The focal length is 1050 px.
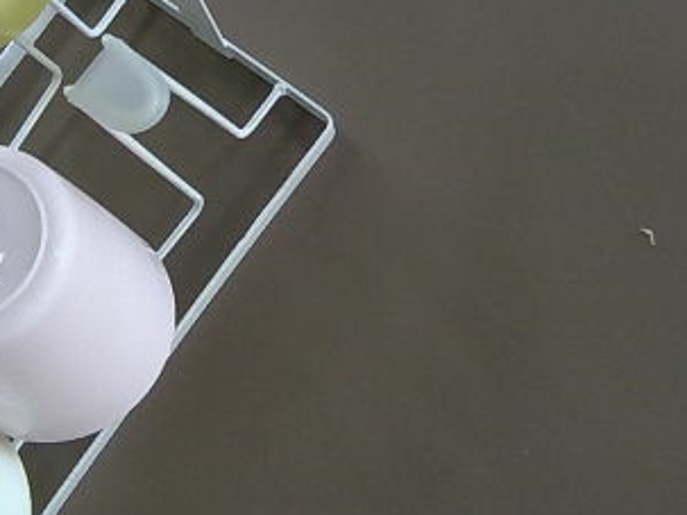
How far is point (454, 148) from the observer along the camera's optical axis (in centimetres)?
42.1

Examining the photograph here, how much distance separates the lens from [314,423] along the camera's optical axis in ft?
1.343

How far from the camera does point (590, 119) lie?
41.9 centimetres

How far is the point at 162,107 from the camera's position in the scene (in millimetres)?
267

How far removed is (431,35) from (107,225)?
186 mm

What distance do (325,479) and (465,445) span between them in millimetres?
55

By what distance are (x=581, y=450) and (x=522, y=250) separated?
78 millimetres

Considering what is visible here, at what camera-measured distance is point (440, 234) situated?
0.417 metres

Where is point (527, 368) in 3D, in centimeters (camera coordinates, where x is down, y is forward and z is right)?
(4.2, 40.8, 7.0)

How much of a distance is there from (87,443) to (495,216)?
0.182 metres

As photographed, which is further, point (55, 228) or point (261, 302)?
point (261, 302)

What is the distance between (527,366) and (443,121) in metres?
0.101

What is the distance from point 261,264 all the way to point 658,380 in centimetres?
15.7

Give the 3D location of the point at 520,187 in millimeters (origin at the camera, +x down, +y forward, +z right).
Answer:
(-28, 417, 69)

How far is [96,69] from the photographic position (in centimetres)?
26.8

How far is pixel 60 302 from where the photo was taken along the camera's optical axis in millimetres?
265

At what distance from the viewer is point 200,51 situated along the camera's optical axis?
432 millimetres

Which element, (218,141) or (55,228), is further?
(218,141)

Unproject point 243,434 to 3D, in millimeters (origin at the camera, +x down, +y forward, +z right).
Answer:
(68, 410, -39)

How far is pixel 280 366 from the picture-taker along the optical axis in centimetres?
41.3

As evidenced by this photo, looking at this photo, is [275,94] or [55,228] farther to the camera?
[275,94]
